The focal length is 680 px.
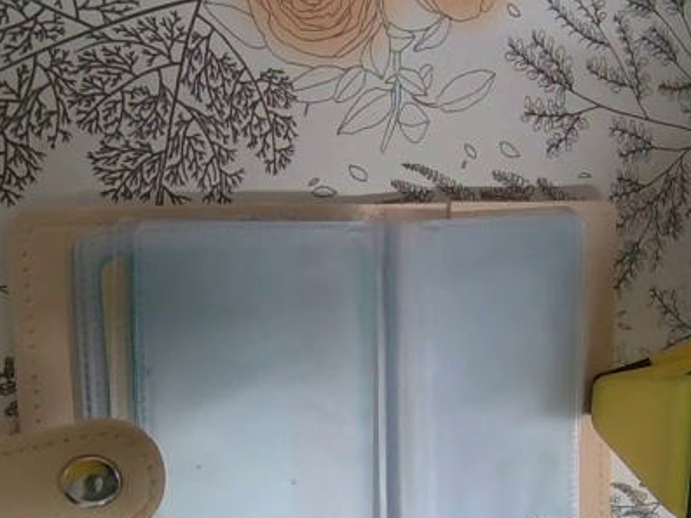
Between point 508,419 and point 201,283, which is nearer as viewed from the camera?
point 201,283

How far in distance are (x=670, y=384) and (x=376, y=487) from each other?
2.90 inches

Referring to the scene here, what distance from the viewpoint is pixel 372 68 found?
0.548ft

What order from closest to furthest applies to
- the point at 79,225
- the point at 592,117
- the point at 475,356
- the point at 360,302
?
1. the point at 79,225
2. the point at 360,302
3. the point at 475,356
4. the point at 592,117

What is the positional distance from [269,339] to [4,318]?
53 millimetres

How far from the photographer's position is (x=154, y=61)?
5.57 inches

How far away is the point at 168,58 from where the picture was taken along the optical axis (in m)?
0.14

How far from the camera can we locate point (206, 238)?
0.14 meters

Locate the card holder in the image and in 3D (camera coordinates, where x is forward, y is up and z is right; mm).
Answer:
(301, 408), at (149, -33, -10)

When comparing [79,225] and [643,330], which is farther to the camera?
[643,330]

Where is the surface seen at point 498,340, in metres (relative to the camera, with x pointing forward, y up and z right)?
(0.179, -0.022, 0.040)

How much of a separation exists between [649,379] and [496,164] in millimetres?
67

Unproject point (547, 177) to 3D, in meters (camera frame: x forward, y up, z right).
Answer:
(0.195, 0.023, 0.056)

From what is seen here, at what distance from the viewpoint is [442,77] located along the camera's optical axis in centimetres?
17.7

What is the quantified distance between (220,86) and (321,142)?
2.7 cm

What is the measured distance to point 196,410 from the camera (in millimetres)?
138

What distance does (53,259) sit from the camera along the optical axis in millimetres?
131

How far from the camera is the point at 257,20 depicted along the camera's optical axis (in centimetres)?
15.2
